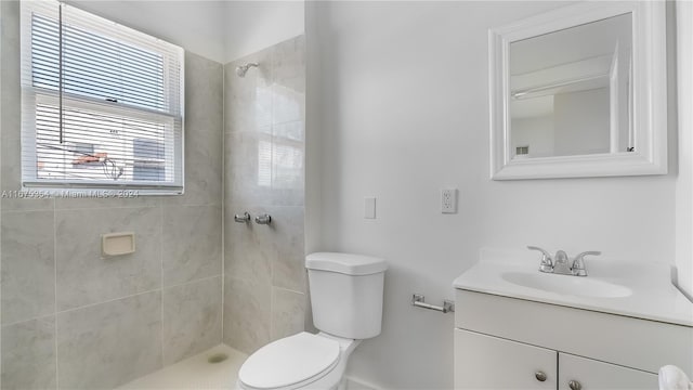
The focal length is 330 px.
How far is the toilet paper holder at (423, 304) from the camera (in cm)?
154.3
